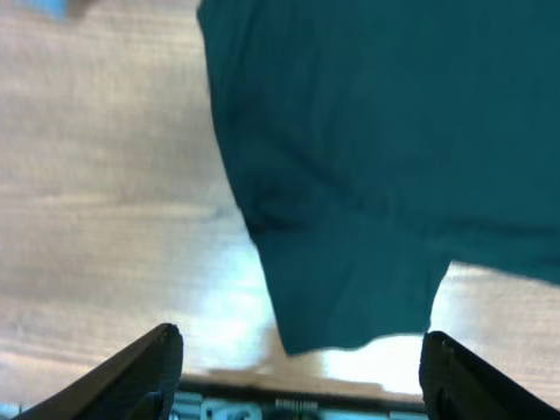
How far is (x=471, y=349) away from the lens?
1.266 feet

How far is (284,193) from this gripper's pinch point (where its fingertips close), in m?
0.26

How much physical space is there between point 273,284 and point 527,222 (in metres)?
0.25

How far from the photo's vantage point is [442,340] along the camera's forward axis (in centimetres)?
8.2

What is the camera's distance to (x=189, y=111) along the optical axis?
1.087 ft

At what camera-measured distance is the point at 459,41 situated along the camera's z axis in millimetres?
296

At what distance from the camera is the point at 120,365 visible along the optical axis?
72 millimetres

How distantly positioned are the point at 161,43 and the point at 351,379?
1.242 feet

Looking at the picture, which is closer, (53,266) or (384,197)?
(384,197)

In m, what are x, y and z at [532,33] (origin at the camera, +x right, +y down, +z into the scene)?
(0.202, -0.142, 0.289)

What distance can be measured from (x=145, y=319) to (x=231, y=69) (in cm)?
26.5

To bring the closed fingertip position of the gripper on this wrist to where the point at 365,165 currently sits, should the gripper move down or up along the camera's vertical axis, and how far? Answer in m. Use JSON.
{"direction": "up", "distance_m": 0.074}

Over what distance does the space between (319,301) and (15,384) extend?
35.9cm

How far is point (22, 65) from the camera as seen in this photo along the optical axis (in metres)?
0.33

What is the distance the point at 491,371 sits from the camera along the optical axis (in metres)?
0.07

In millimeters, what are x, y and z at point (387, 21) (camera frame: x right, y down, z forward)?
(86, -150, 296)

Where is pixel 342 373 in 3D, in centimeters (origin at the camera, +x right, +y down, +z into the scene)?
(6.8, 17.8, 40.8)

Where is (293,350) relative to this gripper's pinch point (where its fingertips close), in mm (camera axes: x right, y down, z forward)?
(10, 115, 307)

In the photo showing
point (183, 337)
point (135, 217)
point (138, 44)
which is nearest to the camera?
point (138, 44)

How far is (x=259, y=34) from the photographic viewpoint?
1.001 ft

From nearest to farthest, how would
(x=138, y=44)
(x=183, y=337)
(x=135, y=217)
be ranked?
1. (x=138, y=44)
2. (x=135, y=217)
3. (x=183, y=337)

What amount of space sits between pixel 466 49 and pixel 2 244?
0.46 metres

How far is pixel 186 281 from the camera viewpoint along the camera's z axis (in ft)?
1.26

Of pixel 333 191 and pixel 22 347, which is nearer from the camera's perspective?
pixel 333 191

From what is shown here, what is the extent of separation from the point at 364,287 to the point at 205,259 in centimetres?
15.8

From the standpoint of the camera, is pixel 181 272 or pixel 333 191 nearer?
pixel 333 191

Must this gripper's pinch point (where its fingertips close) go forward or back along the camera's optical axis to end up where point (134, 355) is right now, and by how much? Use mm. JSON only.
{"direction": "back", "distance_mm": 19}
